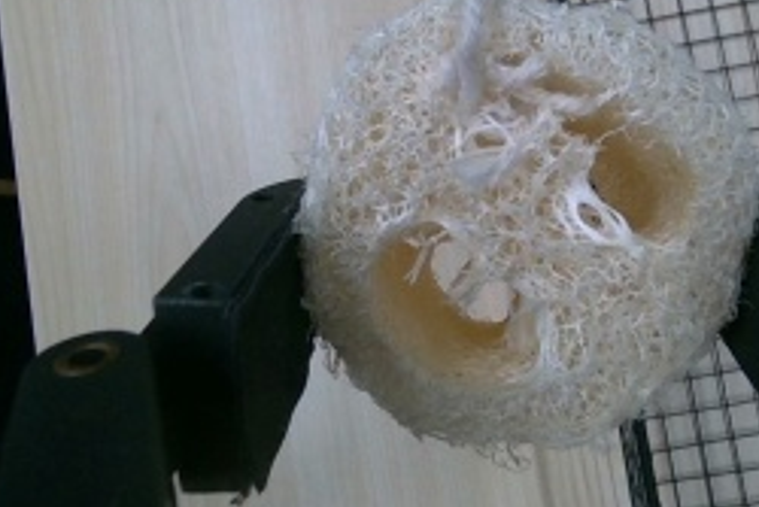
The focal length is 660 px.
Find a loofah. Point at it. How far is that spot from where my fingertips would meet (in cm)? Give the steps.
Where the fingertips would meet: pixel (506, 211), depth ≈ 11.2 cm
Loofah: pixel (529, 214), depth ≈ 7.1 cm
Ahead = object depth - fingertip depth = 7.1 - 11.2 = -4.1 cm
Right of the fingertips ≈ -0.1 cm
Down from the fingertips ≈ -0.2 cm
Total distance = sqrt(ahead^2 + right^2 + down^2) = sqrt((-4.1)^2 + (-0.1)^2 + (-0.2)^2) = 4.1 cm
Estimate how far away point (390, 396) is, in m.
0.08
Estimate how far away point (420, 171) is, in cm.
7.1
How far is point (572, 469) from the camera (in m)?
0.26
